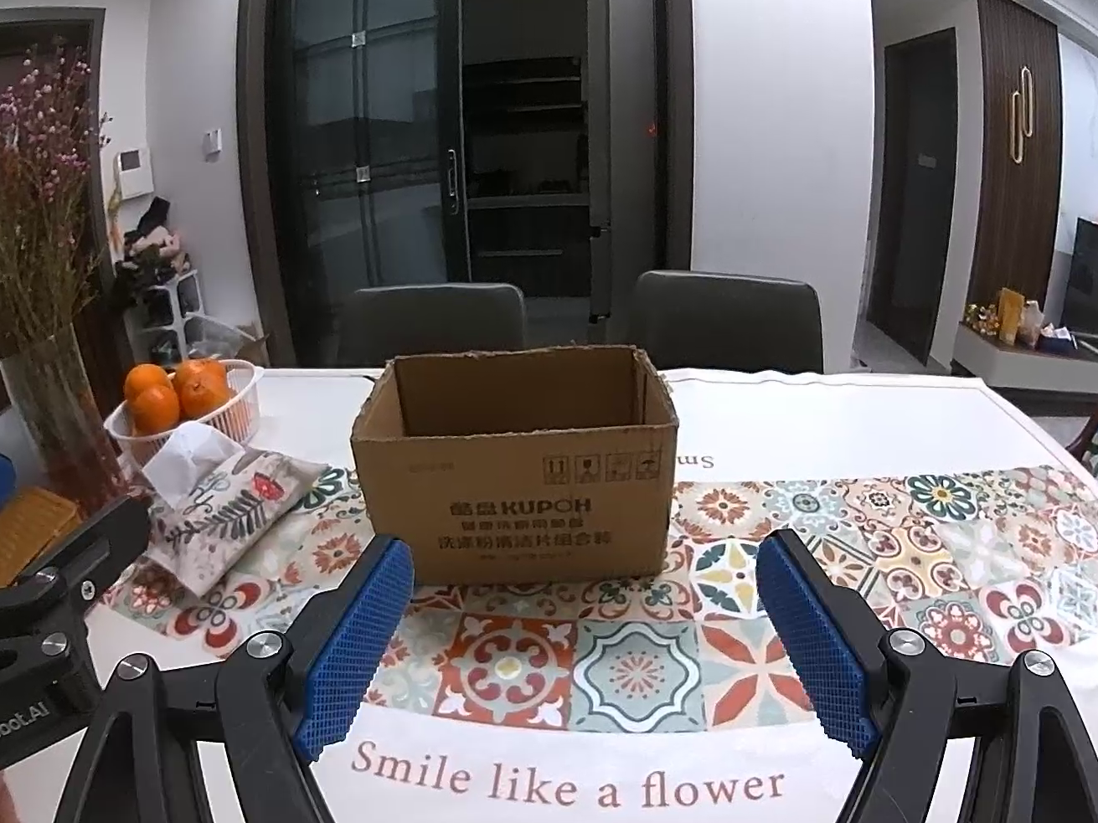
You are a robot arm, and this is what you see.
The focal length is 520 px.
The distance from the camera to the brown cardboard box seen at x=512, y=466 is 35.0 cm.
For the brown cardboard box seen at x=512, y=466, the width is 22.6 cm.
The brown cardboard box seen at x=512, y=466 lies at a distance from the patterned cloth seen at x=1000, y=564 of about 48.2 cm.
